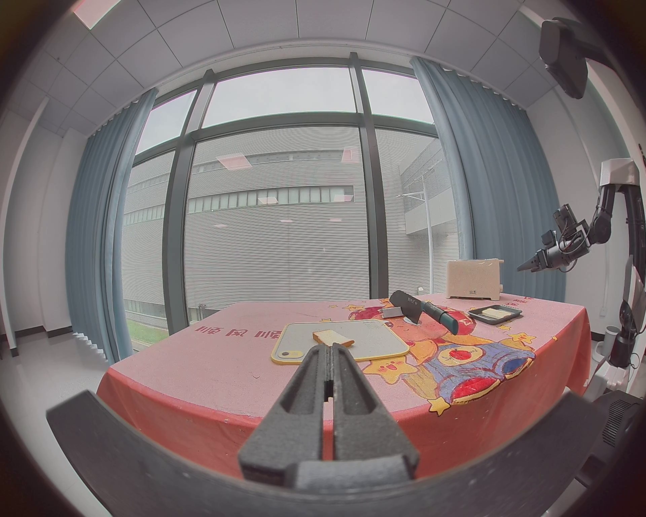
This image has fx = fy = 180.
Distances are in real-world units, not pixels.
**I'd like to know the distance between the spot at pixel (303,137) and the spot at pixel (209,265). Roughly is fine.**
Taking depth into account, the spot at pixel (303,137) and the spot at pixel (209,265) are 111 cm apart.

**What is the depth value of the spot at pixel (356,310)? Roughly is fine.**
The distance from the camera to the spot at pixel (356,310) is 60 cm.

**I want to know how far the spot at pixel (303,137) is from the camera. Roughly is fine.**
The scene depth at the spot at pixel (303,137) is 108 cm.

**I want to know how far the spot at pixel (459,310) is from the camera. Roughly is fine.**
From the lens, the spot at pixel (459,310) is about 48 cm away.

**Please determine how far apart the spot at pixel (291,116) and the spot at pixel (457,124) are. Roughly is fine.**
The segment joining the spot at pixel (291,116) and the spot at pixel (457,124) has a length of 124 cm.

**How far off is the spot at pixel (209,265) from whoever took this picture? Roughly is fine.**
The spot at pixel (209,265) lies at roughly 110 cm from the camera.

**Give an estimate of the distance between the spot at pixel (459,310) and the spot at pixel (356,310). Roughly is fine.**
The spot at pixel (459,310) and the spot at pixel (356,310) are 35 cm apart.

